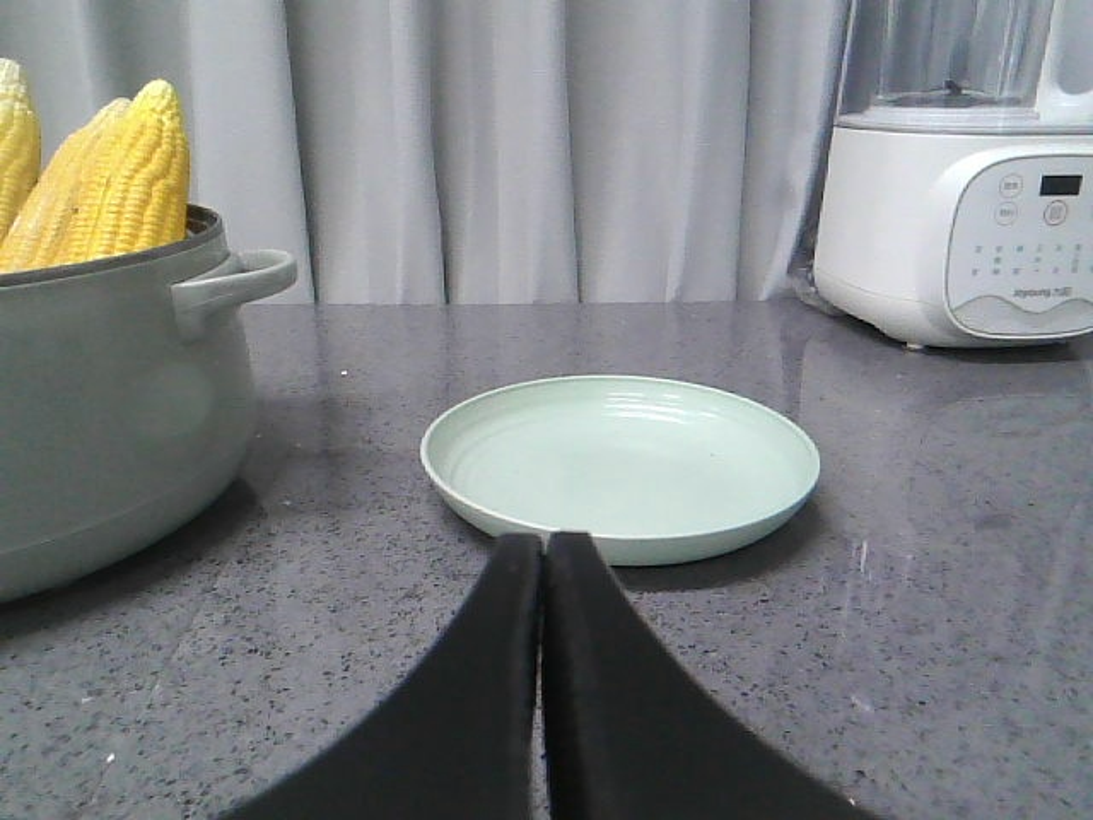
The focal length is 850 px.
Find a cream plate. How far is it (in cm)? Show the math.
Location: (677, 470)
Opposite edges: (427, 470), (818, 470)
Size in the image = 818 − 427 = 391 px
True size ≈ 18.7 cm
Depth = focal length × true size ÷ size in the image = 850 × 18.7 ÷ 391 = 40.7 cm
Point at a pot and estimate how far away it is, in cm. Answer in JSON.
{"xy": [127, 388], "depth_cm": 33.4}
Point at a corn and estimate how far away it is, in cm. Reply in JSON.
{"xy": [24, 118], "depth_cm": 45.1}
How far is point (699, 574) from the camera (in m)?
0.369
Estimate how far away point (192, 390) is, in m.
0.364
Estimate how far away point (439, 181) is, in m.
0.792
